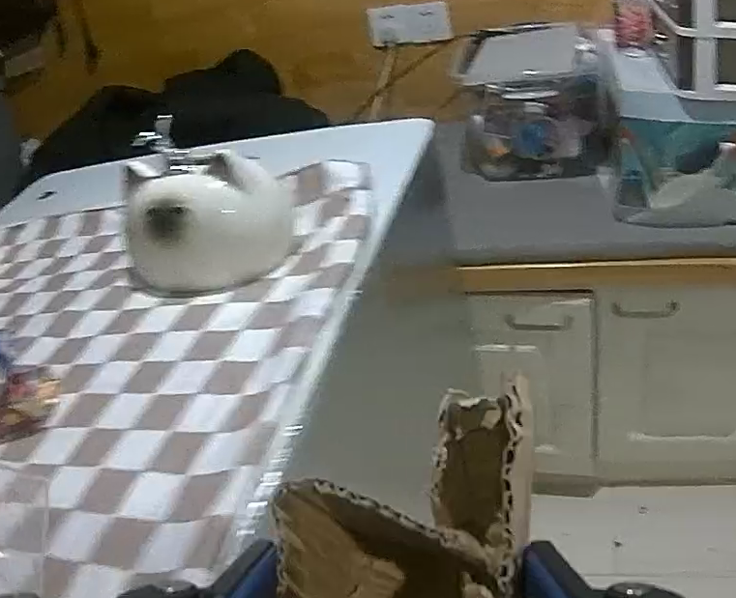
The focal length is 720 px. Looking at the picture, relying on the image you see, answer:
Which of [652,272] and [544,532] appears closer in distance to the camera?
[652,272]

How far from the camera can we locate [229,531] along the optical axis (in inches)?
15.35

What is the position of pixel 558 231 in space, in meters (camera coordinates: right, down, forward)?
(0.287, -0.106, 1.066)

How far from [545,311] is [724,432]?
424 millimetres

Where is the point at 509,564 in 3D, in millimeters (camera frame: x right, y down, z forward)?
(25, 47, 120)

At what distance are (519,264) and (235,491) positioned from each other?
2.407 ft

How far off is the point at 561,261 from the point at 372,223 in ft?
1.451

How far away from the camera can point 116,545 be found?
1.333ft

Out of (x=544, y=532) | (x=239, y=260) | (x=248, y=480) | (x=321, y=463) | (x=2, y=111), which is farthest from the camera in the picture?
(x=2, y=111)

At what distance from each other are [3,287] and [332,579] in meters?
0.787

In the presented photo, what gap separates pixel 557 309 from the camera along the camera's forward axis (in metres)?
1.079

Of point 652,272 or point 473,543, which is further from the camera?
point 652,272

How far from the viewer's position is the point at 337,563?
13.5 centimetres

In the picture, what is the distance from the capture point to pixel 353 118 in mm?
1586

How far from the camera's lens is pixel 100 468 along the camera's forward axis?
472mm

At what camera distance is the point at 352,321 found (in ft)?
1.932

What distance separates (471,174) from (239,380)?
0.845 metres

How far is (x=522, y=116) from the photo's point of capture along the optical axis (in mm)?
1169

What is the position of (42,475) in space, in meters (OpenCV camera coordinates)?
(-0.241, 0.124, 0.480)

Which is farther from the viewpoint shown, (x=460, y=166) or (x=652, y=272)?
(x=460, y=166)

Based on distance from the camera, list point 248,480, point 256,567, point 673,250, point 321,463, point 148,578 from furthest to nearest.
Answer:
point 673,250 > point 321,463 > point 248,480 > point 148,578 > point 256,567

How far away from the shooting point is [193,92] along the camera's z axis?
145.1 cm

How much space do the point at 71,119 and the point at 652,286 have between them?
1167 millimetres
